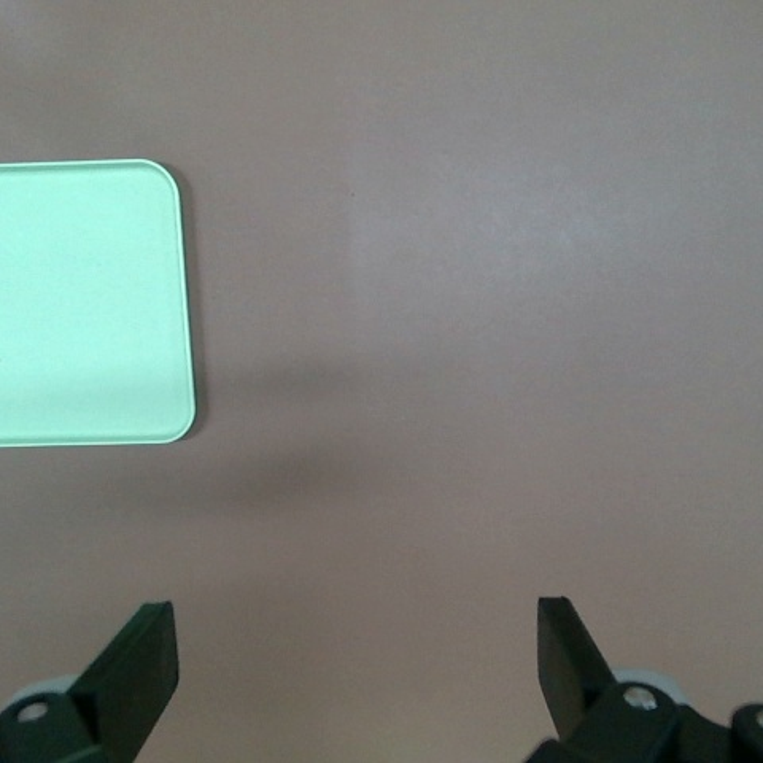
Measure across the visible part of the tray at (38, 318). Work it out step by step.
Physical size ≈ 26.8 cm
Edges: (33, 163), (41, 445)
Apparent size = sqrt((41 - 33)^2 + (445 - 163)^2) = 282 px
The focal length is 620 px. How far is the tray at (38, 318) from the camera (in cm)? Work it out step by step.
Distance = focal length * physical size / apparent size = 620 * 26.8 / 282 = 58.9 cm
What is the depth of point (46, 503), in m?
0.62
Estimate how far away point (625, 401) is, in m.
0.59
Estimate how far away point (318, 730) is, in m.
0.66
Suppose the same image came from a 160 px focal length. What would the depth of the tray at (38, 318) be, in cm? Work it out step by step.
Distance = focal length * physical size / apparent size = 160 * 26.8 / 282 = 15.2 cm
